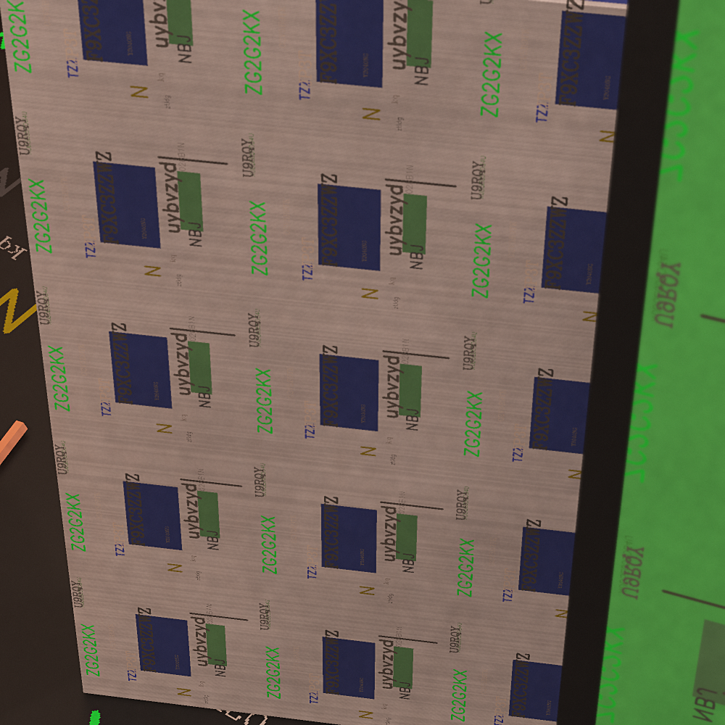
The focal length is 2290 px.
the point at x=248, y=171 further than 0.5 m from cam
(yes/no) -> Yes.
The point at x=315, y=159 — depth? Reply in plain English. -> Roughly 0.603 m from the viewpoint.
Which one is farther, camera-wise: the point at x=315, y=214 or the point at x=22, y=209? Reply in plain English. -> The point at x=22, y=209.
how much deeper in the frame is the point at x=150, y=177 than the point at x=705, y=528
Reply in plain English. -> Something like 0.156 m.
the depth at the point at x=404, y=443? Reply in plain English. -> Roughly 0.668 m from the viewpoint.
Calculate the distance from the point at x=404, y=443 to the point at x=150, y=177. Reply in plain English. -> Somewhere around 0.114 m.
